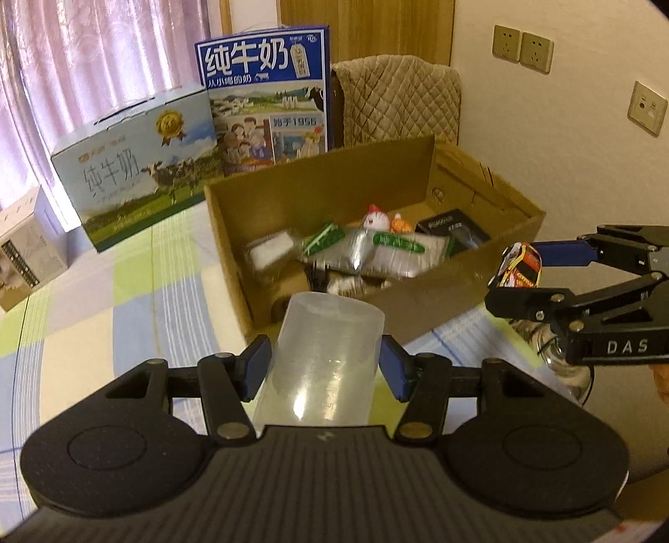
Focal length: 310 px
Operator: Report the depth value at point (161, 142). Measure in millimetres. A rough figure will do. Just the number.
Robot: 413
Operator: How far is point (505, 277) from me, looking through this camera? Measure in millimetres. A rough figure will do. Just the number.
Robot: 165
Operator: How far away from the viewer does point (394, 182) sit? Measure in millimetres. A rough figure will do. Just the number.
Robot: 447
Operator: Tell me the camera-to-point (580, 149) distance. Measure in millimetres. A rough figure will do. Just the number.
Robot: 493
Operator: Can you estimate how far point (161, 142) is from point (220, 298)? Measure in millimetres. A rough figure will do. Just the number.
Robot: 268
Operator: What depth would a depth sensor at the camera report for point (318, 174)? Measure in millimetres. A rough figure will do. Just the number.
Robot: 384
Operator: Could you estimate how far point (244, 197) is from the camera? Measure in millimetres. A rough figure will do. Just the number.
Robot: 360
